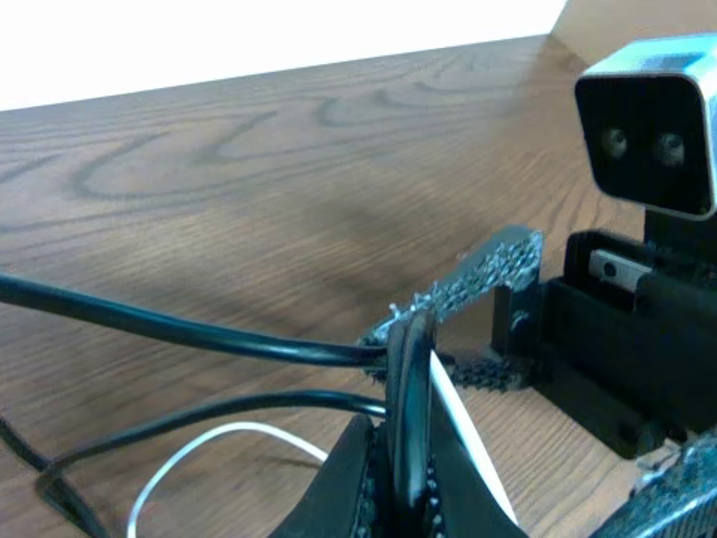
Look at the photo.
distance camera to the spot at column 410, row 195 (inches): 19.2
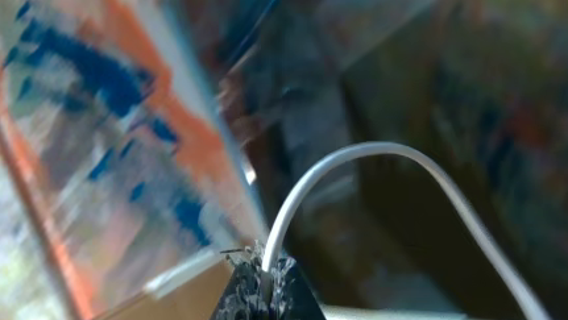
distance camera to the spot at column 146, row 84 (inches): 43.7
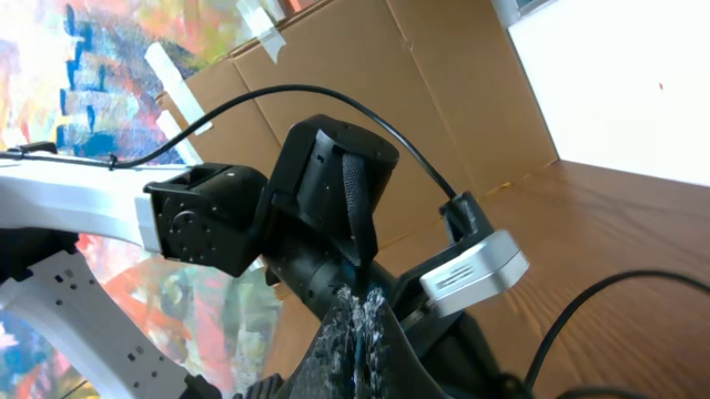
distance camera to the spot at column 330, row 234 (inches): 9.1
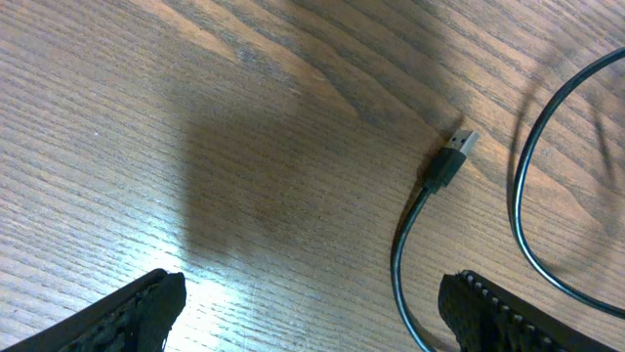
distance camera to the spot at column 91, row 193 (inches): 5.3
